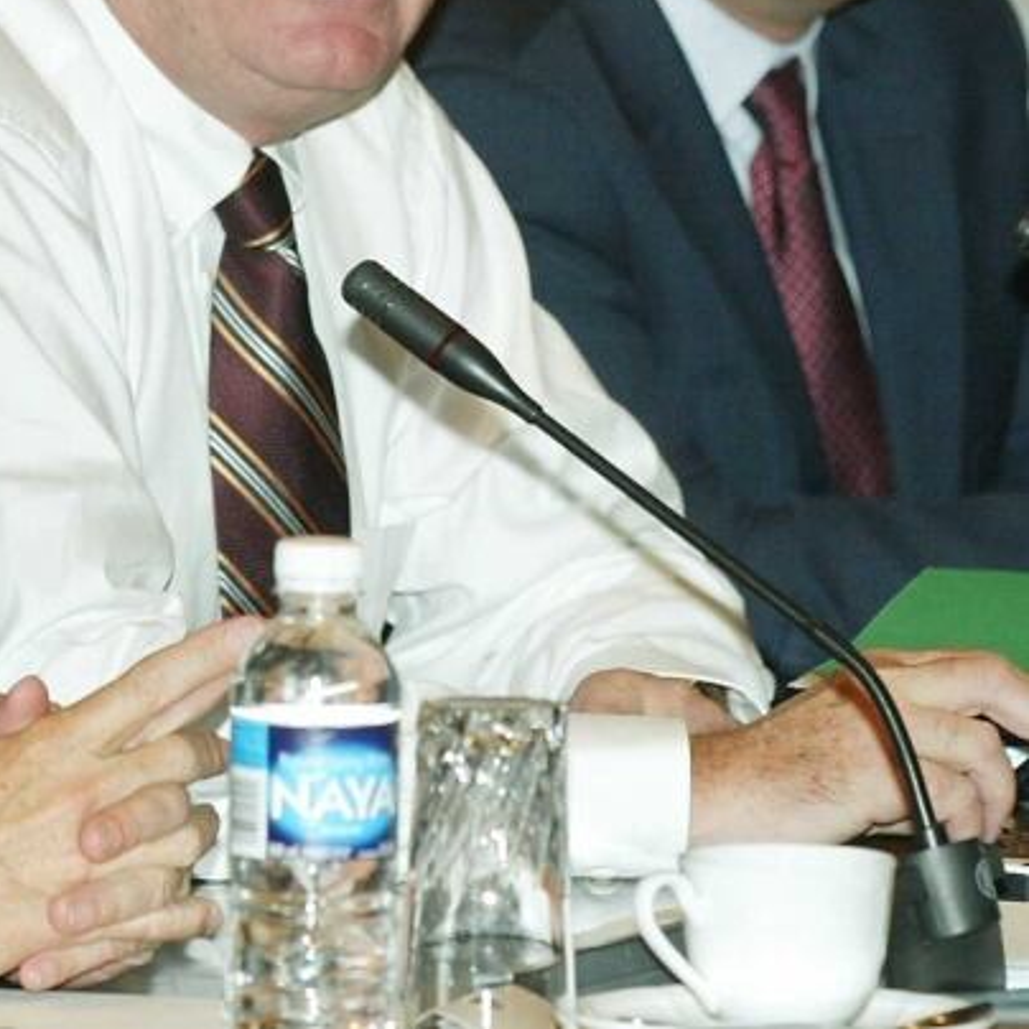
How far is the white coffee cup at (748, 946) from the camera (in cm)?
338.4
